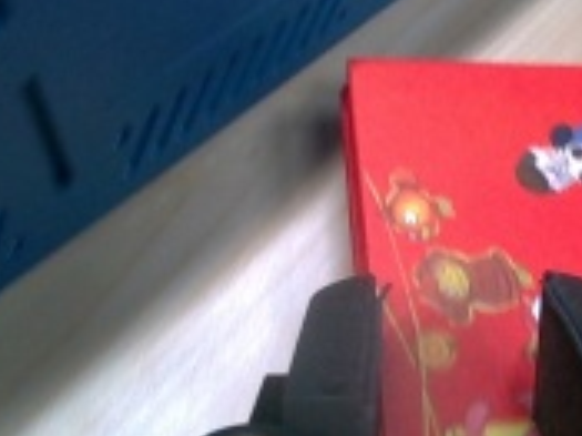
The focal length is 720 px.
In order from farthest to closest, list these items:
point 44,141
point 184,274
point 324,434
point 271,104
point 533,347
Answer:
1. point 271,104
2. point 184,274
3. point 44,141
4. point 533,347
5. point 324,434

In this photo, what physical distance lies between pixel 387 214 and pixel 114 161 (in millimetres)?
54

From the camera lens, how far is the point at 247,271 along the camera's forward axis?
141 mm

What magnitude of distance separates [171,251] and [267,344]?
0.086 feet

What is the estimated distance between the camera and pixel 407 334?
9.6 cm

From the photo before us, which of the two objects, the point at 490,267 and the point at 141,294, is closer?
the point at 490,267

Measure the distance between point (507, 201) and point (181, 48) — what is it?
0.061 meters

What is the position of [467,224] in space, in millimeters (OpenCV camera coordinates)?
(27, 1, 108)

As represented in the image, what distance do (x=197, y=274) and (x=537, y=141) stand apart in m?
0.067

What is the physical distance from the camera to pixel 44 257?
0.139m

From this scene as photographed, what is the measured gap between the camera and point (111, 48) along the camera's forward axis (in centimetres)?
11.6

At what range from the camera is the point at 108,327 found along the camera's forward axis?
134 mm

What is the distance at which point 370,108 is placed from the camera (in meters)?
0.122

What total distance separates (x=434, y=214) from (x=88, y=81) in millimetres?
56

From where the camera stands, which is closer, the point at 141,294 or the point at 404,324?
the point at 404,324

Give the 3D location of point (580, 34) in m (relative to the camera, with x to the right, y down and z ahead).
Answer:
(0.074, -0.047, 0.180)

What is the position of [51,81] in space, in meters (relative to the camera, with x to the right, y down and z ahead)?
(-0.034, -0.019, 0.111)

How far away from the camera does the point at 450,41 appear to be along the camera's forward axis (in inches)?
6.91

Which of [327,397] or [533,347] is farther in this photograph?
[533,347]

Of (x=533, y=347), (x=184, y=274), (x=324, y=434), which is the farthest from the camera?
(x=184, y=274)

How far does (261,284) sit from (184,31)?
0.153 ft

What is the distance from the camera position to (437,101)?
12.5 centimetres

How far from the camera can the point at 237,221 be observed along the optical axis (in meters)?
0.146
